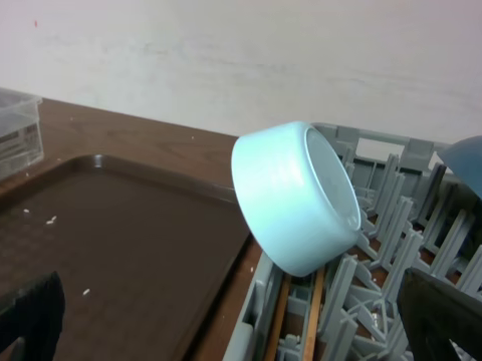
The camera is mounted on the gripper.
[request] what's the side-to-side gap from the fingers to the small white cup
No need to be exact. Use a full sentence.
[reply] The TCP must translate sideways to align with the small white cup, by 36 millimetres to the right.
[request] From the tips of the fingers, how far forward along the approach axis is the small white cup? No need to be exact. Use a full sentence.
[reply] The along-axis distance from the fingertips to the small white cup works out to 110 millimetres.
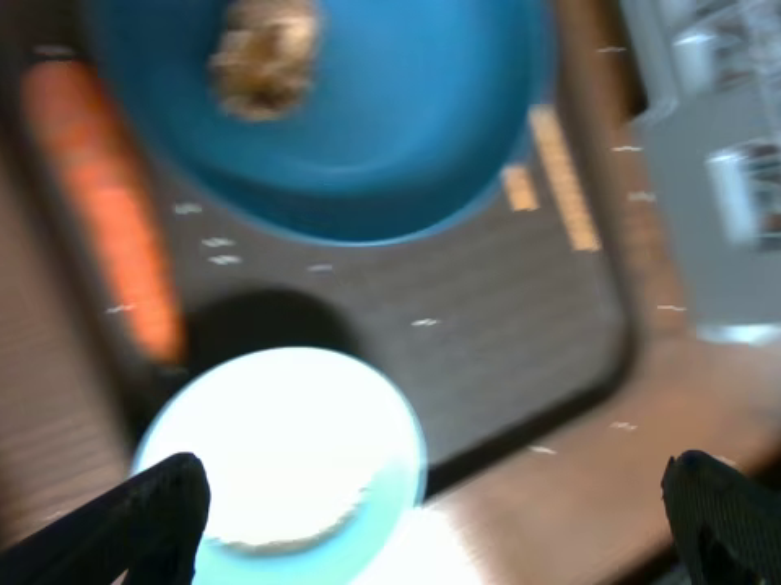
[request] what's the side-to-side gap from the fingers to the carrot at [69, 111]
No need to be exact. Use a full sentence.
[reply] The TCP must translate sideways to align with the carrot, by 154 millimetres to the left.
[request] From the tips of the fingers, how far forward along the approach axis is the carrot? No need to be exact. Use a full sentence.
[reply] The along-axis distance from the fingertips to the carrot works out to 158 millimetres.
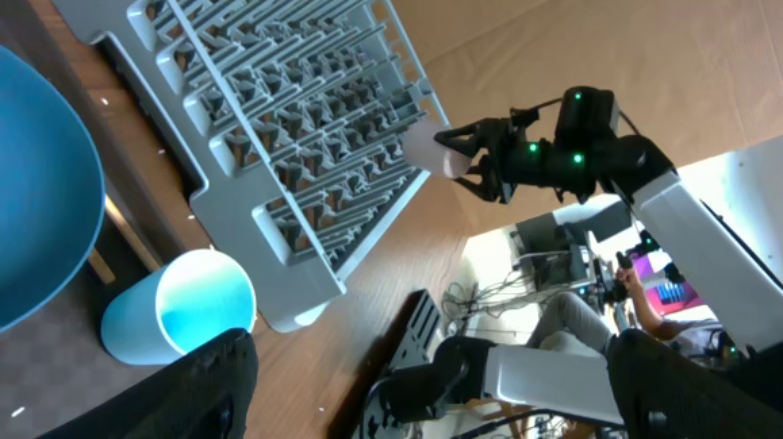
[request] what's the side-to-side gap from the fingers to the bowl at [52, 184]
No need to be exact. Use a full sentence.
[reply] The TCP must translate sideways to align with the bowl, by 259 millimetres to the left.
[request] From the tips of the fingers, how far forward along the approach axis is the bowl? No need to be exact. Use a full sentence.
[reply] The along-axis distance from the fingertips to the bowl works out to 196 millimetres.
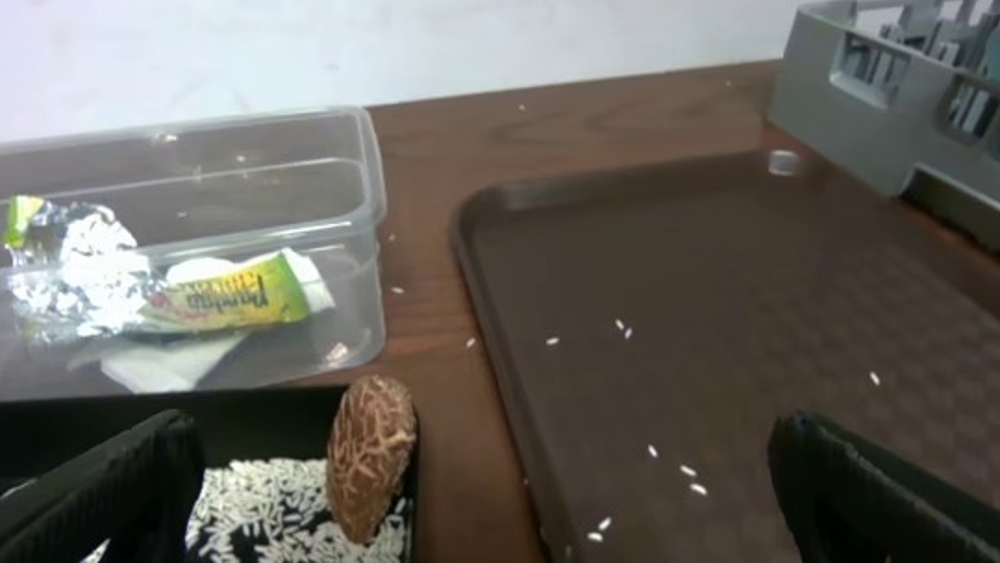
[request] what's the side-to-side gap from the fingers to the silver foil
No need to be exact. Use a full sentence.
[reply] The TCP must translate sideways to align with the silver foil, by 163 millimetres to the left.
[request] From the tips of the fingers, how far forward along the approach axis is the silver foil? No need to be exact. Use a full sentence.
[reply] The along-axis distance from the fingertips to the silver foil works out to 136 millimetres.
